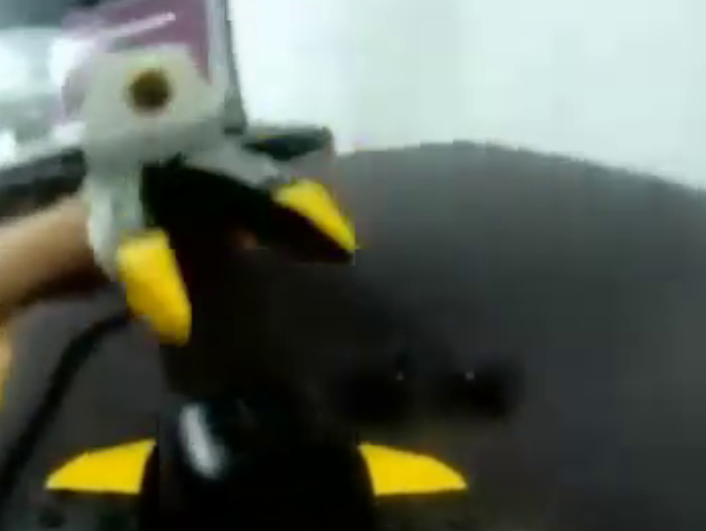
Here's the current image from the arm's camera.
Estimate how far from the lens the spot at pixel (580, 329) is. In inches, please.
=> 7.1
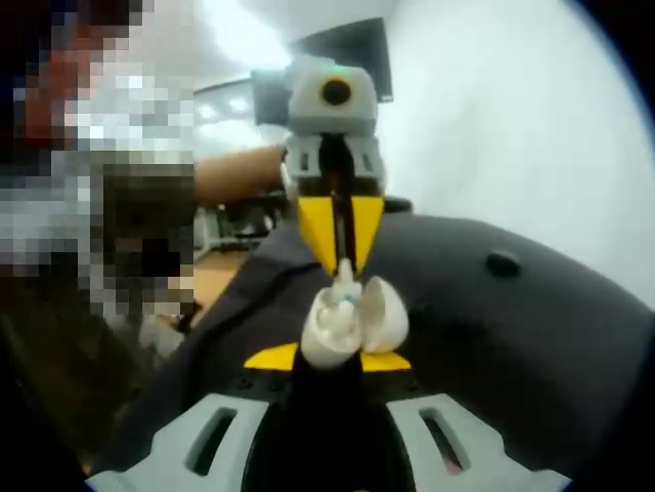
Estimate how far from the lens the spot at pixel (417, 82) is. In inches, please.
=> 37.4
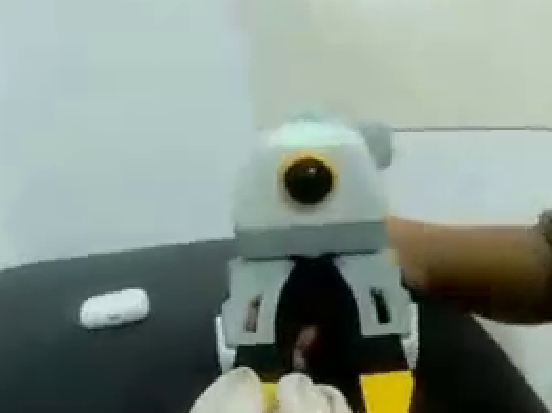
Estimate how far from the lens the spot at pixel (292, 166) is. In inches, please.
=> 8.0
